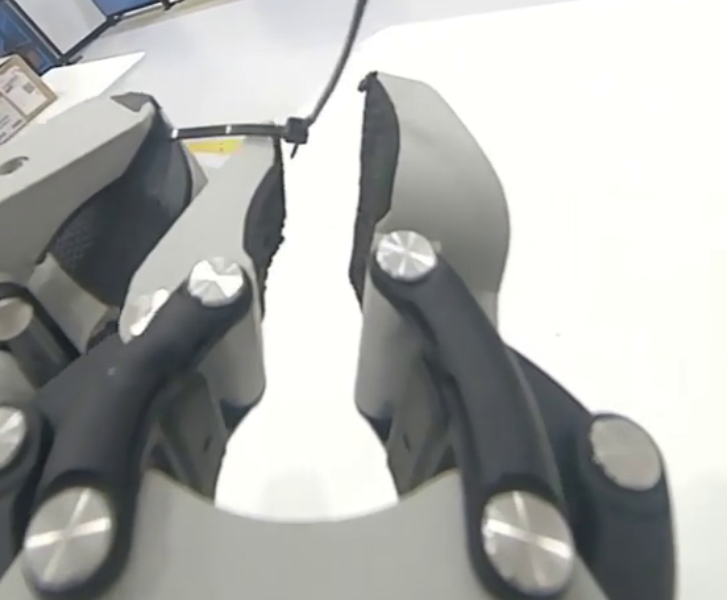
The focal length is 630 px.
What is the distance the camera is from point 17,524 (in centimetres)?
6.9

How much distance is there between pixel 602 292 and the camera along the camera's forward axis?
318 millimetres

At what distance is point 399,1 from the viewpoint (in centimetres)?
213.7

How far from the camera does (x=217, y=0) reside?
338.1 centimetres

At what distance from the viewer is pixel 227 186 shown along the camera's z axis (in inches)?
4.26

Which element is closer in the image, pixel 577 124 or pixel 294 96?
pixel 577 124

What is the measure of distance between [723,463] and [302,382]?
21.6 centimetres

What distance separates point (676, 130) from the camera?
34.9 centimetres

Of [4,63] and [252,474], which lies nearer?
[252,474]

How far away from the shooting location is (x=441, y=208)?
0.331ft

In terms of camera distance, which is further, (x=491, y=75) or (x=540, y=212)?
(x=491, y=75)

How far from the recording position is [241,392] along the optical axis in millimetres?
95

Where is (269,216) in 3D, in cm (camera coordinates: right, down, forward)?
(-1.7, -1.7, 11.2)

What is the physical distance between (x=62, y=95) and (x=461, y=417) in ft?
5.714

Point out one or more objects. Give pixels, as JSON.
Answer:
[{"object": "black zip tie", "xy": [354, 26]}]

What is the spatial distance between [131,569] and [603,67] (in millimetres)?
445

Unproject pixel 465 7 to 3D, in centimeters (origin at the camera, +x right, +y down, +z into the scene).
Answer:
(36.9, -99.6, 187.6)

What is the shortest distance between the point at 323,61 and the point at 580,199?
2.000 meters
